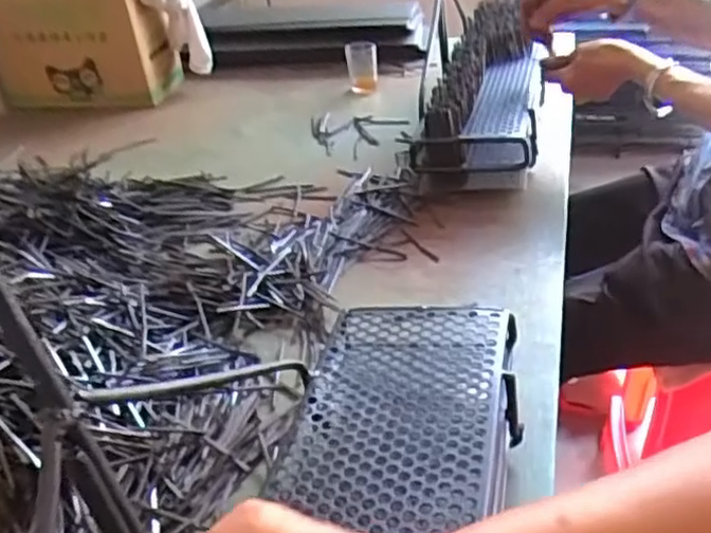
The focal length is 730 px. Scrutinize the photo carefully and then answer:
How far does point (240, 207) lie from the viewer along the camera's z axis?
103.1 centimetres

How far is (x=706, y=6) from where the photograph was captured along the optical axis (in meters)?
1.078

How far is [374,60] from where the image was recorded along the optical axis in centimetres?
140.0

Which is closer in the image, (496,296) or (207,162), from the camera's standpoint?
(496,296)

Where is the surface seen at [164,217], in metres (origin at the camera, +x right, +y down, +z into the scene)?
(-0.254, -0.065, 1.003)

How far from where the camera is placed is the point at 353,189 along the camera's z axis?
100.9 cm

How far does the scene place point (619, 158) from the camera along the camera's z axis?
2.481 meters

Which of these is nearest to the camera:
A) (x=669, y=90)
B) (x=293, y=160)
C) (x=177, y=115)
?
(x=669, y=90)

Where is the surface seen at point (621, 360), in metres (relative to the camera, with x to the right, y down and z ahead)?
(0.321, 0.113, 0.856)

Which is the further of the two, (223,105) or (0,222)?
(223,105)

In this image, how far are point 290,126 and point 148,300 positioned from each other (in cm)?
62.5

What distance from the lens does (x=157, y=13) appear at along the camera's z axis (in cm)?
145.3

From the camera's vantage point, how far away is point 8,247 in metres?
0.783

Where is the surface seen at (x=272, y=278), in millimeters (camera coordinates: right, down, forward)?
(-91, 14, 815)

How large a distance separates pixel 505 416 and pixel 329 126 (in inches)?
32.37

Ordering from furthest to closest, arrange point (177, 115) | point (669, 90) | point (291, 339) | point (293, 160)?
point (177, 115), point (293, 160), point (669, 90), point (291, 339)

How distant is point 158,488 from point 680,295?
1.906ft

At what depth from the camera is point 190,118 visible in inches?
54.63

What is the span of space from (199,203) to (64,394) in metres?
0.748

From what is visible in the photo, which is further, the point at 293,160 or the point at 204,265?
the point at 293,160

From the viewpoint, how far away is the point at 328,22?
1498 millimetres

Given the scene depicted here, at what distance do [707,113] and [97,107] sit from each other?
1.154m

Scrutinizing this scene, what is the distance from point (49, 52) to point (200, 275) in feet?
2.840
